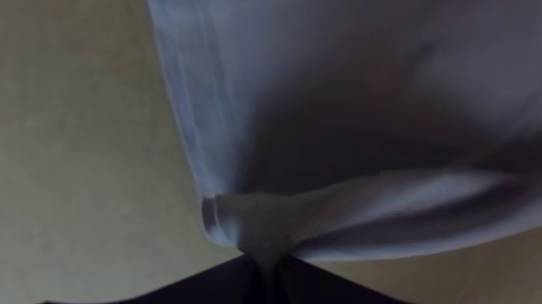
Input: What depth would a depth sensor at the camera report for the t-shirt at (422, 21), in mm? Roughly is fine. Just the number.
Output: 146
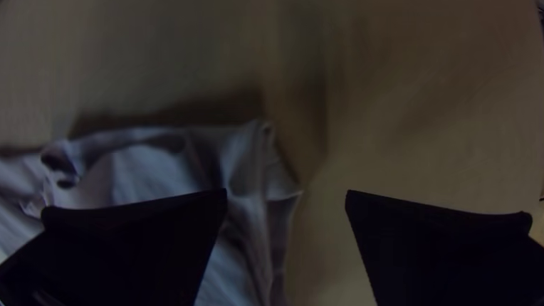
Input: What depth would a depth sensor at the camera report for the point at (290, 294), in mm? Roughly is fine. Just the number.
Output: 159
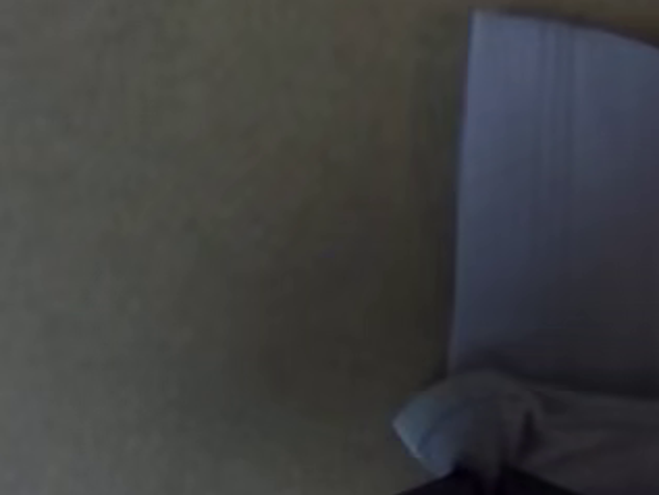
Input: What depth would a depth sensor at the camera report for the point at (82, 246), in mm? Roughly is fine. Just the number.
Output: 141
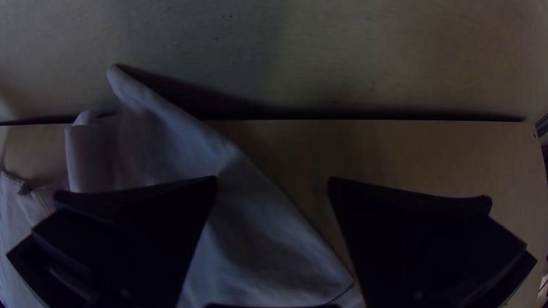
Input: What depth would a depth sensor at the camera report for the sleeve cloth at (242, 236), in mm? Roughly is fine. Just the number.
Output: 105
